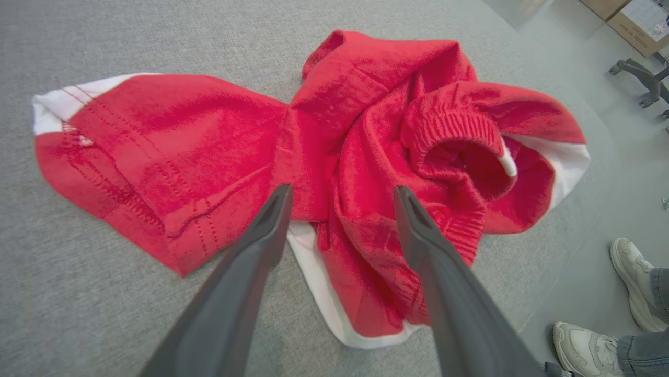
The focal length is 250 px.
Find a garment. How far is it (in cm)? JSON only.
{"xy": [170, 150], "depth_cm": 12.7}
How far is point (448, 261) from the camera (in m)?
0.070
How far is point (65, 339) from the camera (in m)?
0.094
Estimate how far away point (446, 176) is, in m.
0.122
